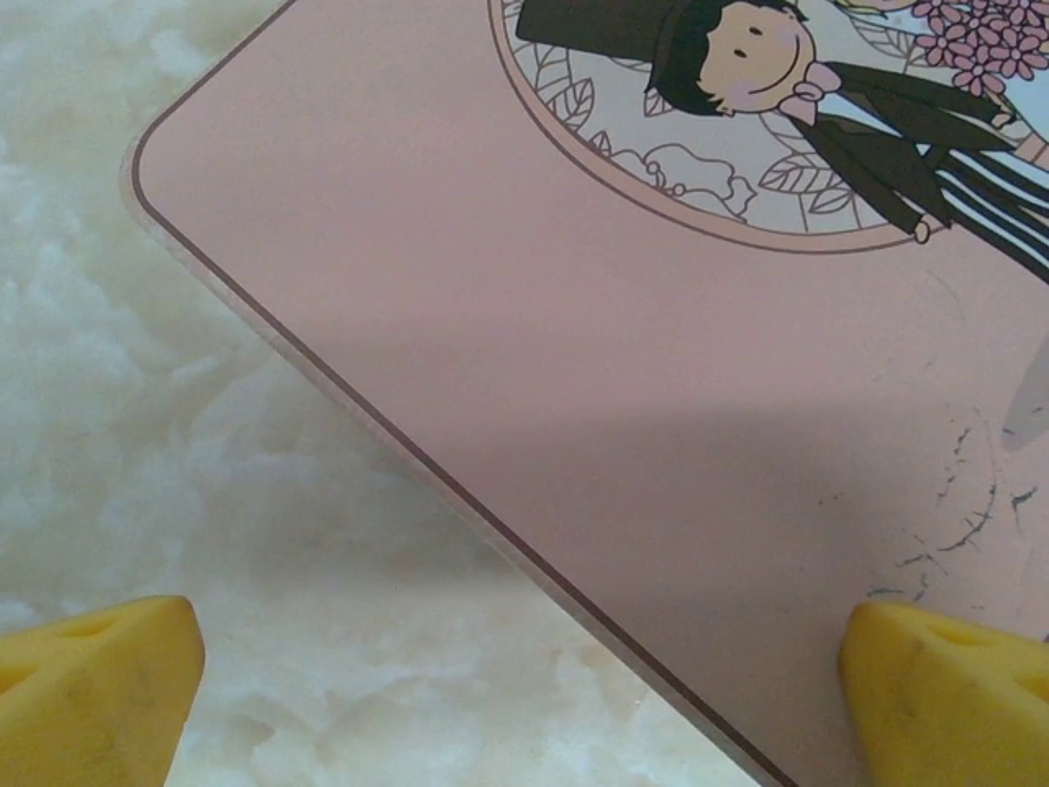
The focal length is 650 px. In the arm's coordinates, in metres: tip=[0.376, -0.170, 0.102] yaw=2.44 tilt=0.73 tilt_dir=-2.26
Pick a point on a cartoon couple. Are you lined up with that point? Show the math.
Cartoon couple: at (915, 143)
Where the gripper would land if lowered straight down: (520, 610)
Error right in the picture ≈ 0.067 m
Error up in the picture ≈ 0.080 m
Picture right, in the arm's axes = (cos(yaw), sin(yaw)) = (cos(2.44), sin(2.44)) = (-0.764, 0.645)
Picture up, in the arm's axes = (-sin(yaw), cos(yaw)) = (-0.645, -0.764)
Move = error right * picture right + error up * picture up = 0.067 * (-0.764, 0.645) + 0.080 * (-0.645, -0.764) = (-0.103, -0.018) m
Goal = tip + move = (0.376, -0.170) + (-0.103, -0.018) = (0.273, -0.188) m
Length of the move = sqrt((-0.103)^2 + (-0.018)^2) = 0.105 m
Lined up (within 0.02 m)? 0.105 >= 0.02, so no
